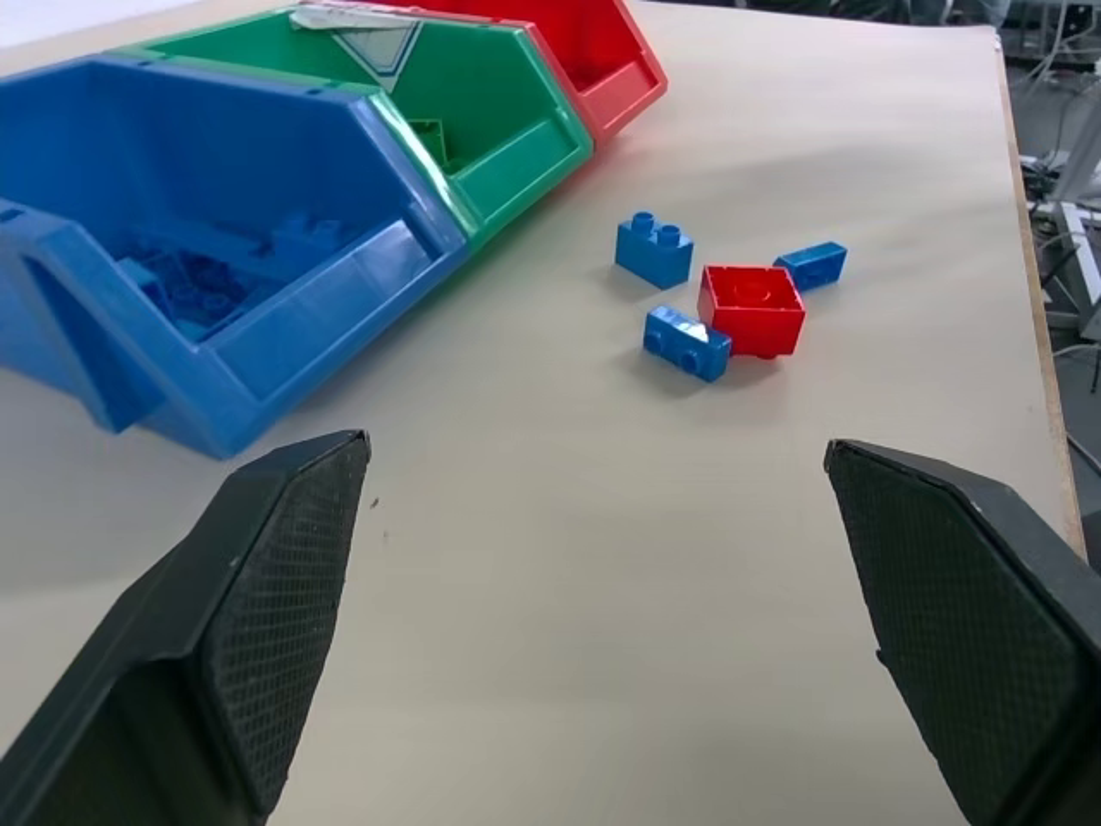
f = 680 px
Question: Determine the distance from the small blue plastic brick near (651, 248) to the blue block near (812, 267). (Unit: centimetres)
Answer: 6.8 centimetres

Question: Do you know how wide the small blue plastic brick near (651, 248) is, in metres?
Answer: 0.024 metres

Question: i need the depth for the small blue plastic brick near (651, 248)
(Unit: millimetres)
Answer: 285 millimetres

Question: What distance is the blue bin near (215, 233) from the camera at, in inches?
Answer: 11.4 inches

